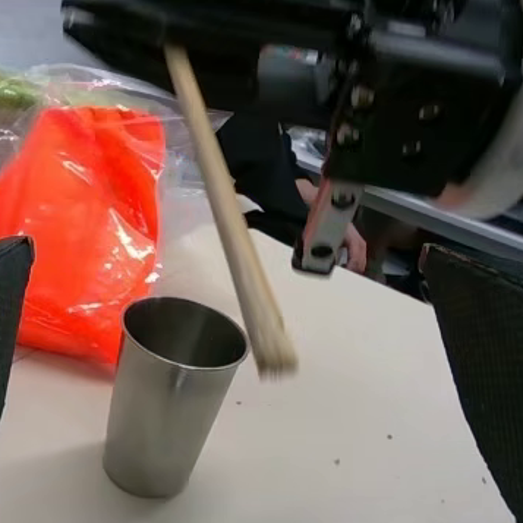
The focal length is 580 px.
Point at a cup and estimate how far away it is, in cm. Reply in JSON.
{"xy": [167, 390], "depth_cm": 25.3}
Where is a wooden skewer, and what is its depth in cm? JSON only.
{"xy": [226, 216], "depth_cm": 10.2}
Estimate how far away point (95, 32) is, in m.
0.138
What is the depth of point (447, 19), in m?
0.130
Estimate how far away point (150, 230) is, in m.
0.397
